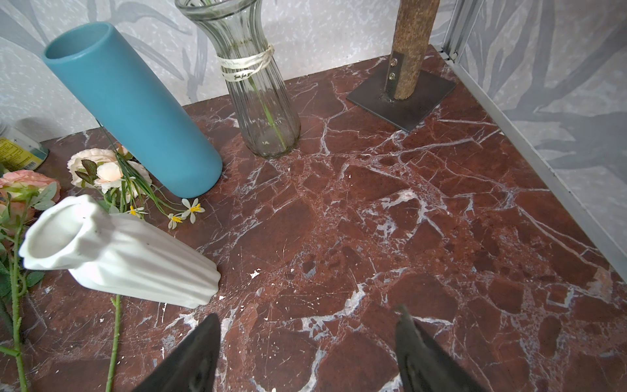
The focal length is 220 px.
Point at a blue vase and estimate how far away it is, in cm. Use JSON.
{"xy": [90, 56], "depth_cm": 20.6}
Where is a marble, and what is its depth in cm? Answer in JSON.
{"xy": [386, 218], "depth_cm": 31.0}
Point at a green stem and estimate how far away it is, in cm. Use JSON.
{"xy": [116, 302], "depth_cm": 30.3}
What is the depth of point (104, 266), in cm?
16.5
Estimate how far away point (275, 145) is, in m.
0.371
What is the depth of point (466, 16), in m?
0.446
